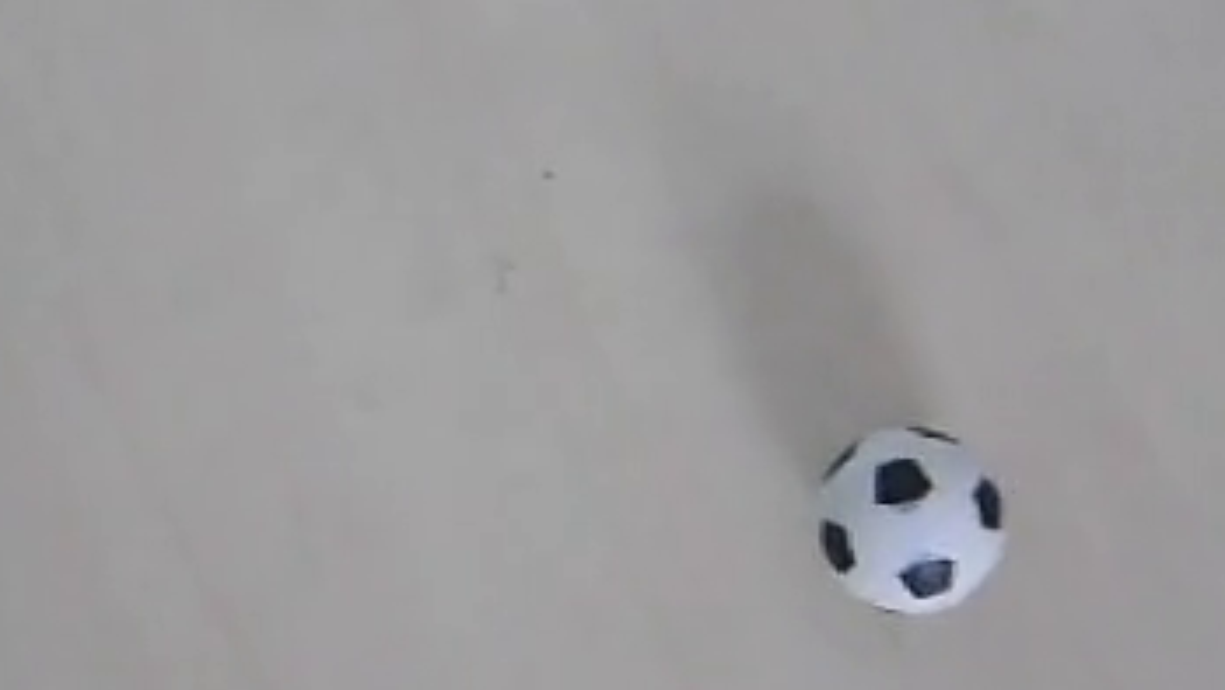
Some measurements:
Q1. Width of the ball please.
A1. about 3.3 cm

